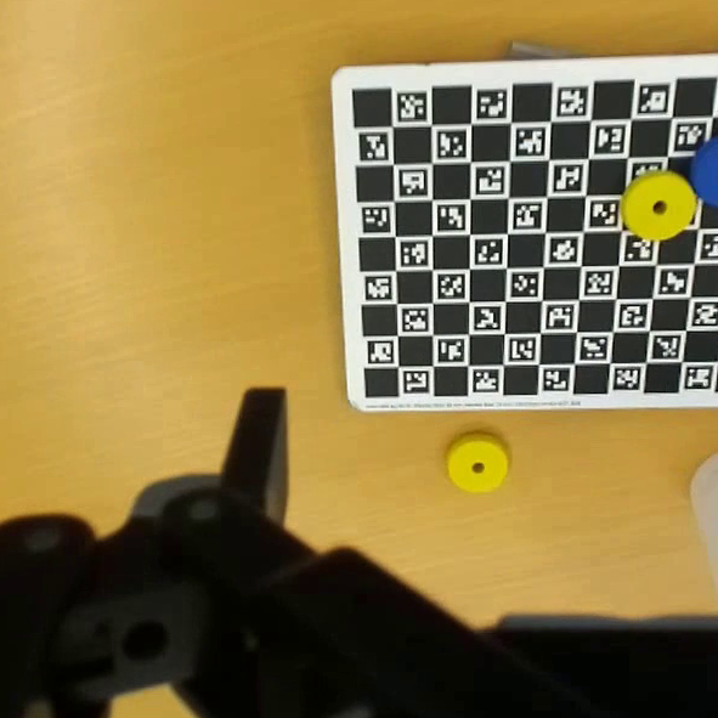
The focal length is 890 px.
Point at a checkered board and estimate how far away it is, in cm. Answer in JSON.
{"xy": [516, 309], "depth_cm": 49.6}
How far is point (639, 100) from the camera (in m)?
0.45
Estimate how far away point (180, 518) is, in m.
0.11
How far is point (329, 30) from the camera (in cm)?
45.5
